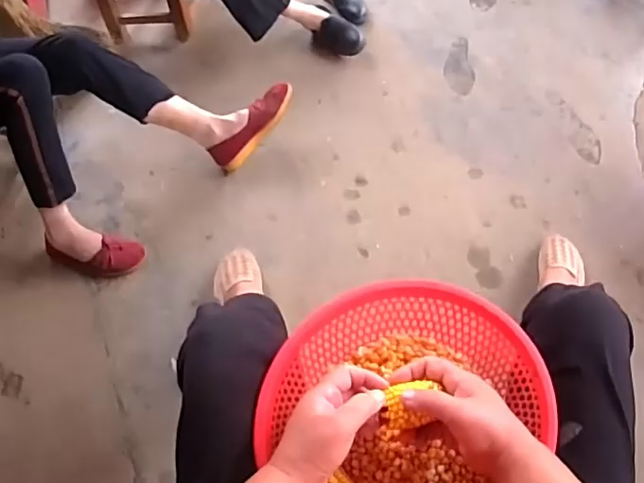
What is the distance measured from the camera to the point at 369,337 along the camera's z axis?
0.664 meters

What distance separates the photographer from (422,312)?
65.6 centimetres

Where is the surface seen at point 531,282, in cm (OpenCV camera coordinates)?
(41.3, 8.3, 109.6)

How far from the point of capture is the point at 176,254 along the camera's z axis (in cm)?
122.6

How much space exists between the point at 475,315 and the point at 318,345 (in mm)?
176

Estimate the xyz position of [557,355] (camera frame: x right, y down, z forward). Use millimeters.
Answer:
(252, 122, 579)

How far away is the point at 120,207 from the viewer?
51.22 inches

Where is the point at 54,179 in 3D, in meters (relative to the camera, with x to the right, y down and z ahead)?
(-0.520, -0.118, 1.047)

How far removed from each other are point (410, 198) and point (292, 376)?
735mm

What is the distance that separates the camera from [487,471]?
49.0 cm

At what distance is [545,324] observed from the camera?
0.633 m

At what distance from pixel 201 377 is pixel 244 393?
0.165 feet

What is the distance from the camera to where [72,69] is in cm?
110.4

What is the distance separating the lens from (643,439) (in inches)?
40.33

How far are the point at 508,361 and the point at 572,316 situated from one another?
0.091 metres

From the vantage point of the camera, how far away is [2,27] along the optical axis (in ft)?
4.817

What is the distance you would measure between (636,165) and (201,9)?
130.6 centimetres

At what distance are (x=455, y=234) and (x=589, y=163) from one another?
0.427 meters
